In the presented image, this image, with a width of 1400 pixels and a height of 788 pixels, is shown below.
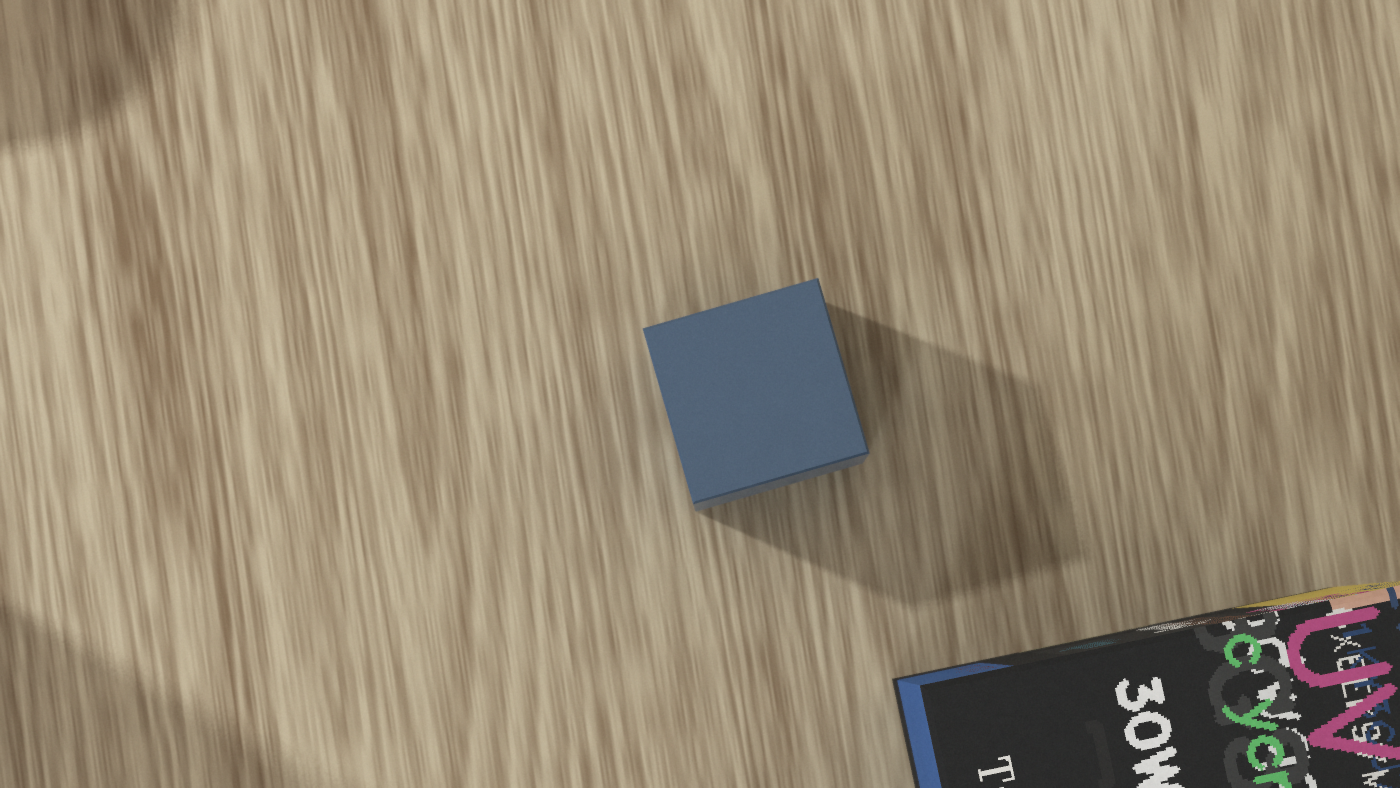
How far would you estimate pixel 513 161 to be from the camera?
478 millimetres

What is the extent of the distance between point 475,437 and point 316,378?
0.026 m

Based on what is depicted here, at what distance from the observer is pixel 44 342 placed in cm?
47.6

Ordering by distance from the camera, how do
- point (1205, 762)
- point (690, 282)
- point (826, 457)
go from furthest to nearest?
1. point (690, 282)
2. point (826, 457)
3. point (1205, 762)

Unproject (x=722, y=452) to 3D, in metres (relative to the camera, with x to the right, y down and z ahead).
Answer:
(0.003, 0.008, 0.447)

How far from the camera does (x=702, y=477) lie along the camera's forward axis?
1.467ft

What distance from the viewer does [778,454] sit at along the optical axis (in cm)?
44.7

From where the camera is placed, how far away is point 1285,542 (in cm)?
47.2

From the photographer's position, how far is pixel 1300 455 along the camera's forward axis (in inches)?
18.61

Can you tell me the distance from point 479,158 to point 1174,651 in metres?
0.142

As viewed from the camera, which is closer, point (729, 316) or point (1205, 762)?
point (1205, 762)

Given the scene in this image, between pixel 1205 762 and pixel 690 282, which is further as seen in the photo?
pixel 690 282

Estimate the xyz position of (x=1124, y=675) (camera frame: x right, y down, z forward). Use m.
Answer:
(0.054, 0.036, 0.395)

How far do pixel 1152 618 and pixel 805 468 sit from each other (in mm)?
63

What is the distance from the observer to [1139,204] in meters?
0.476

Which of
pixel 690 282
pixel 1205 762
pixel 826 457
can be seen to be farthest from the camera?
pixel 690 282

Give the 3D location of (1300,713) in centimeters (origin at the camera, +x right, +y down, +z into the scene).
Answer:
(7.6, 4.0, 39.5)

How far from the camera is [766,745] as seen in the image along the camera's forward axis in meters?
0.470

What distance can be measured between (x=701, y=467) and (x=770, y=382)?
1.6cm

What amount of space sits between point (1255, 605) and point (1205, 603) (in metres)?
0.020

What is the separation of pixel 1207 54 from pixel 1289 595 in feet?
0.273

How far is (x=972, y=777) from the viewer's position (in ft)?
1.295
